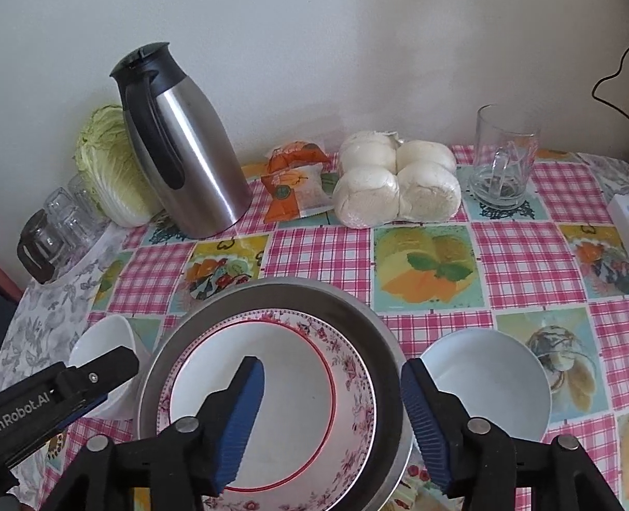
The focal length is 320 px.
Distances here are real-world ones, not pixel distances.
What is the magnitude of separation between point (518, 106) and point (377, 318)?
1.524 feet

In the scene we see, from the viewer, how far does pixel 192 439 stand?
6.6cm

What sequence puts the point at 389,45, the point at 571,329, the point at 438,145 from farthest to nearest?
1. the point at 389,45
2. the point at 438,145
3. the point at 571,329

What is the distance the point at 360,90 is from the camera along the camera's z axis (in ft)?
1.496

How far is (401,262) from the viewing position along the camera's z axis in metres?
0.334

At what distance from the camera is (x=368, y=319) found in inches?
9.32

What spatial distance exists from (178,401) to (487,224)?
1.254ft

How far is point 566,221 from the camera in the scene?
320 millimetres

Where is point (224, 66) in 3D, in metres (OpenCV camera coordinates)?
(-0.146, -0.304, 0.433)

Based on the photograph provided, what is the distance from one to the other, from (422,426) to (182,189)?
387 millimetres

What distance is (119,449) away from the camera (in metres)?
0.062

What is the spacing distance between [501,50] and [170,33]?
1.685ft

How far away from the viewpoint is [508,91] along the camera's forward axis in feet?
1.327

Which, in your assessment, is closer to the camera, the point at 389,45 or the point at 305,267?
the point at 305,267

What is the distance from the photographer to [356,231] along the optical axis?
14.94 inches

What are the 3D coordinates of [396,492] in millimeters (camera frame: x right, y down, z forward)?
(64, 185, 194)

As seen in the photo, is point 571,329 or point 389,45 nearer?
point 571,329

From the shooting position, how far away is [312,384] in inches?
9.57

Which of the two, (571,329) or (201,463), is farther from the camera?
(571,329)

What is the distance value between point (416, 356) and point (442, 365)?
0.046m

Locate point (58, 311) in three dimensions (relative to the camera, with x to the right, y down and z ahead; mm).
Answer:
(-454, 87, 423)

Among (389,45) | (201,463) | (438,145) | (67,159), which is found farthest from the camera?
(67,159)

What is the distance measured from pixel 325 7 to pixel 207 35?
0.182 metres
